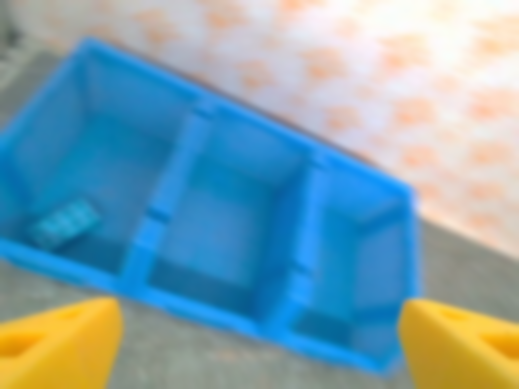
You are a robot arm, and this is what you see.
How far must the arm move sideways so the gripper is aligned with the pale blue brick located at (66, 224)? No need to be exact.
Left 21 cm
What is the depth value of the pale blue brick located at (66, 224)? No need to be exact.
34 cm
